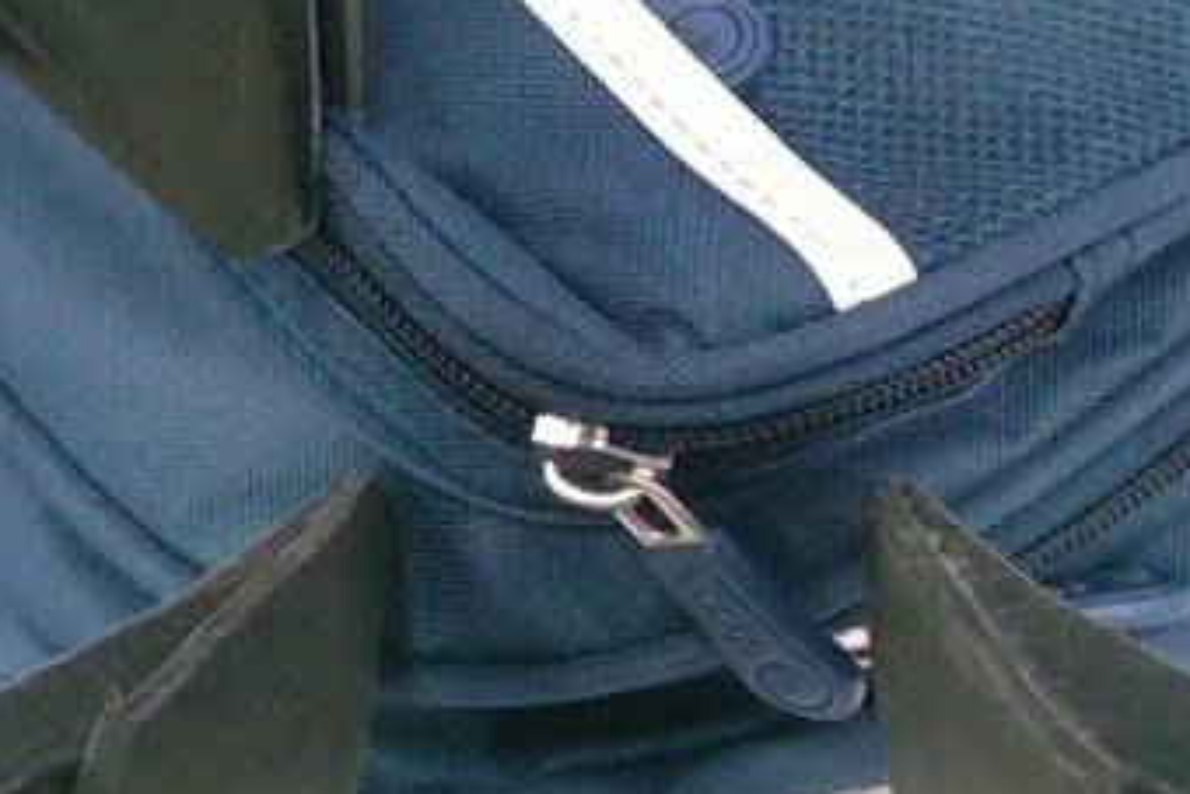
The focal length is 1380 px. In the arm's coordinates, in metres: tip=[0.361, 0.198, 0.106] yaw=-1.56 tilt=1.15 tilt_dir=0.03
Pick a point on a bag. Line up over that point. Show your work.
Bag: at (1079, 40)
Going straight down, the gripper lands at: (622, 518)
Gap right in the picture ≈ 0.052 m
Gap up in the picture ≈ 0.049 m
Picture right, in the arm's axes = (cos(yaw), sin(yaw)) = (cos(-1.56), sin(-1.56)) = (0.011, -1.000)
Picture up, in the arm's axes = (-sin(yaw), cos(yaw)) = (1.000, 0.011)
Move = gap right × picture right + gap up × picture up = 0.052 × (0.011, -1.000) + 0.049 × (1.000, 0.011) = (0.050, -0.051) m
Goal = tip + move = (0.361, 0.198) + (0.050, -0.051) = (0.411, 0.147) m
Distance to move = √(0.050² + (-0.051)²) = 0.071 m
Lined up to begin with (within 0.02 m)? 0.071 ≥ 0.02, so no
